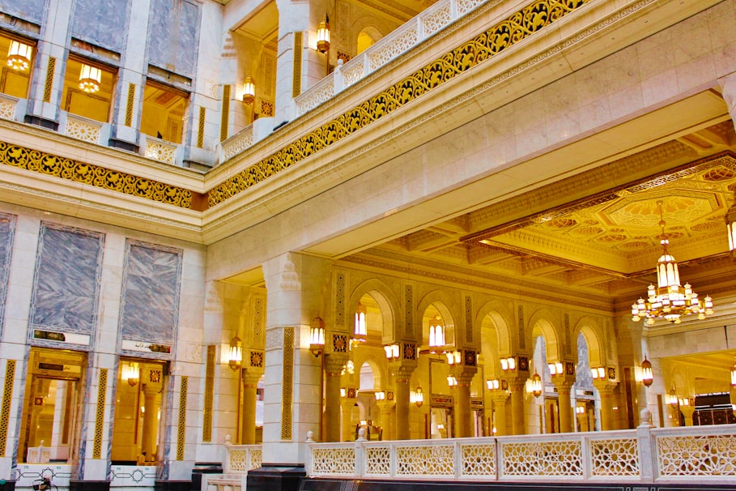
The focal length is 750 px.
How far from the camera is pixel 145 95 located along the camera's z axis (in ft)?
46.2

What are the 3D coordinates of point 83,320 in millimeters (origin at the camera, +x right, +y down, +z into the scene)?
(-3819, 1006, 10172)

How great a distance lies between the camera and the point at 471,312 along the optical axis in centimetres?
1247

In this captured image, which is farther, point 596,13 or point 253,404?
point 253,404

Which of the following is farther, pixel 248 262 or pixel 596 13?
pixel 248 262

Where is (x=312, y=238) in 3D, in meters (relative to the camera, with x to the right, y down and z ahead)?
(-0.69, -0.09, 9.27)

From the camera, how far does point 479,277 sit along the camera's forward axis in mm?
12653

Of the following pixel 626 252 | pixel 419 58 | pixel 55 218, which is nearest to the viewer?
pixel 419 58

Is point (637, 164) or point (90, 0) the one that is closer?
point (637, 164)

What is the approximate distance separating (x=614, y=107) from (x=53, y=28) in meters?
7.94

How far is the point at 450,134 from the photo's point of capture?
7.53 m

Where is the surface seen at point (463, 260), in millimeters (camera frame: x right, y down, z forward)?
(1583, 248, 12435)

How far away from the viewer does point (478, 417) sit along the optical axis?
1838cm

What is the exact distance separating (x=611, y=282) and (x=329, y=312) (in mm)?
6375

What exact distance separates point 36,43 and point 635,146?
8.00 meters

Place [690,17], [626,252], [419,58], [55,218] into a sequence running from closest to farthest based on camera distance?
1. [690,17]
2. [419,58]
3. [55,218]
4. [626,252]

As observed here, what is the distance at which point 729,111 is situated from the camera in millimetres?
5489

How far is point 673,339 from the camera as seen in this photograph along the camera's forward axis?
15.5 metres

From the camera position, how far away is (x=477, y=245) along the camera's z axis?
11.2 meters

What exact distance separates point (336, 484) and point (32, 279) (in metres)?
4.83

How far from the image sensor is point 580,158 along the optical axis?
683 centimetres

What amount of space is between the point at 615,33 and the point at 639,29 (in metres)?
0.18

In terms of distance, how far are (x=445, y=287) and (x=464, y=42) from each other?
5743 mm
